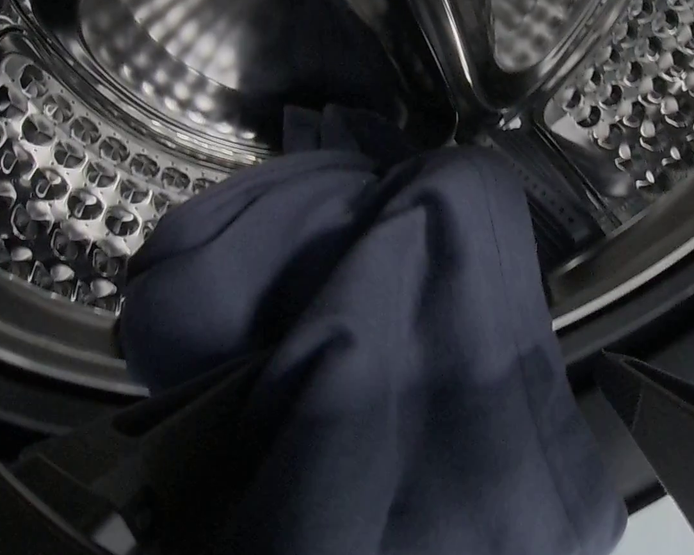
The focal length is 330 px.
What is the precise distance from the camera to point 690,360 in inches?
3.21

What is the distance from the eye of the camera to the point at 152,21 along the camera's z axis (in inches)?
7.30

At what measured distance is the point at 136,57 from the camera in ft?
0.664

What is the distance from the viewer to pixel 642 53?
0.153m

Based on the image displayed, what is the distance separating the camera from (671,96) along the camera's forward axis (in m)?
0.142

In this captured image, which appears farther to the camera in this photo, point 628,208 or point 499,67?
point 499,67

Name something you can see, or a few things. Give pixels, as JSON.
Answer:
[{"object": "garment", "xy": [392, 392]}]

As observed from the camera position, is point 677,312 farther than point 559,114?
No

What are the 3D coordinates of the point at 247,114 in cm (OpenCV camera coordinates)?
(-9.2, -13.6, 26.8)

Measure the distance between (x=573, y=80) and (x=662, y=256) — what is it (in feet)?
0.751

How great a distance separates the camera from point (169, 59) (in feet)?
0.706

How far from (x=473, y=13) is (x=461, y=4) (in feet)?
0.049

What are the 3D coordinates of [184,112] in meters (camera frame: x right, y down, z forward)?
(-0.145, -0.129, 0.255)

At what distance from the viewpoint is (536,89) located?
24.9cm

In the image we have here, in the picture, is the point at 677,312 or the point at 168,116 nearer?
the point at 677,312

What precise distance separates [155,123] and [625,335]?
0.336 m

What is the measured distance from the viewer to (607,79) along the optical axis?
0.188 m

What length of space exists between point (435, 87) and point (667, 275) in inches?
8.95
